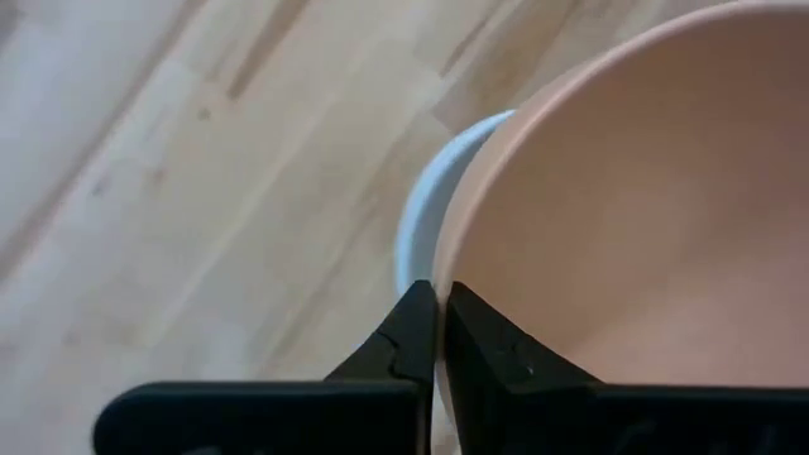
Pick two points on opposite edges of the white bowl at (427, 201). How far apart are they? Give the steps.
Actual span ~ 11.8 cm
Opposite edges: (396, 287), (475, 124)
Span in the image = sqrt((475 - 396)**2 + (287 - 124)**2) = 181 px
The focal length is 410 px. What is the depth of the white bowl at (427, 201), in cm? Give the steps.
Distance from the camera = focal length * actual span / span in the image = 410 * 11.8 / 181 = 26.7 cm
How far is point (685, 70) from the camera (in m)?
0.107
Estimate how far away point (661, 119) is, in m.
0.116
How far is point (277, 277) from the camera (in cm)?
25.9
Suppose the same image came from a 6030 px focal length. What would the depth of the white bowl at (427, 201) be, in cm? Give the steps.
Distance from the camera = focal length * actual span / span in the image = 6030 * 11.8 / 181 = 393.1 cm
